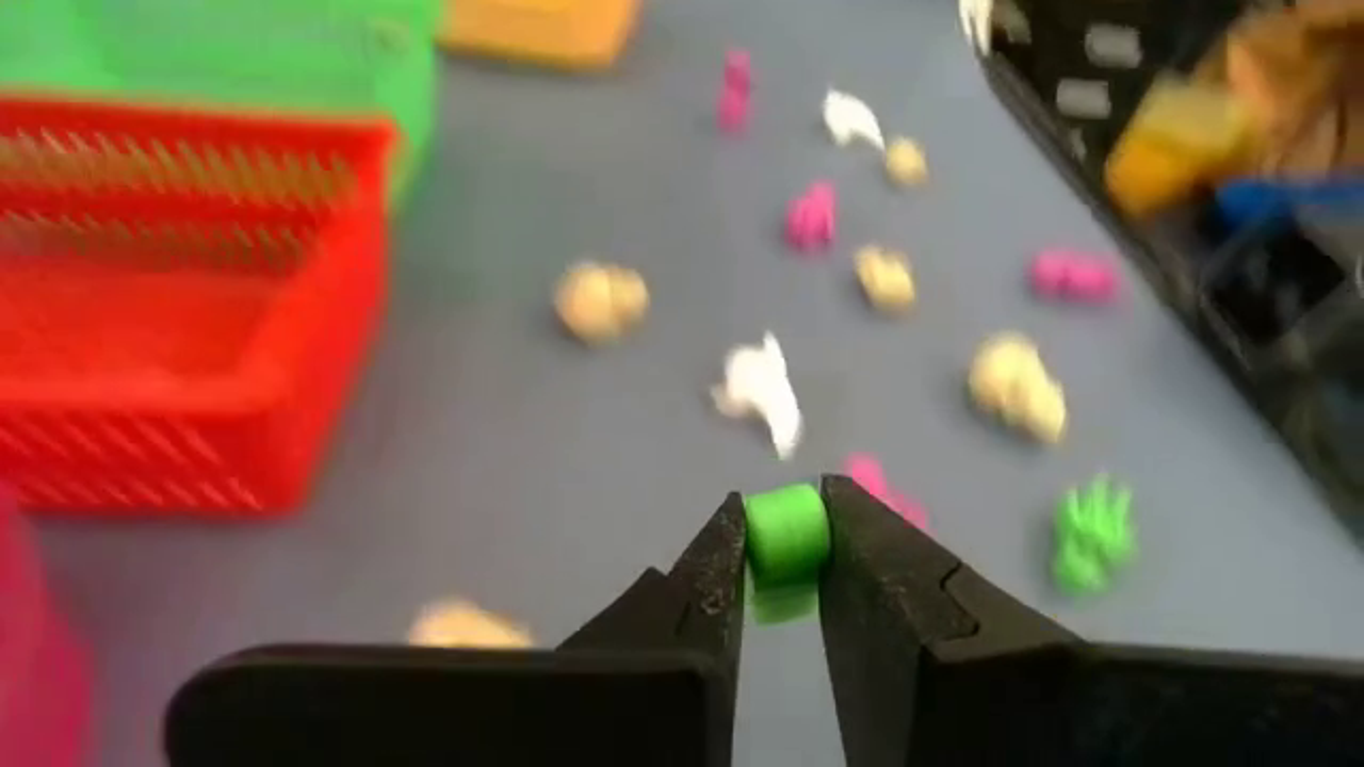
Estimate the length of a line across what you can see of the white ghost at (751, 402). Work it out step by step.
True size ≈ 2.2 cm
Edges: (721, 412), (791, 391)
Size in pixels = √((791 − 721)² + (412 − 391)²) = 73 px
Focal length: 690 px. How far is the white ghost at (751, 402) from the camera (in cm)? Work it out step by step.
Distance = focal length × true size ÷ size in pixels = 690 × 2.2 ÷ 73 = 20.8 cm
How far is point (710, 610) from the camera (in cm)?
6.4
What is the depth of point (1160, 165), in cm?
101.9
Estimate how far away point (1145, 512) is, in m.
0.202
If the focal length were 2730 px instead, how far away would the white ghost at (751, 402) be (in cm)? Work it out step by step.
Distance = focal length × true size ÷ size in pixels = 2730 × 2.2 ÷ 73 = 82.3 cm
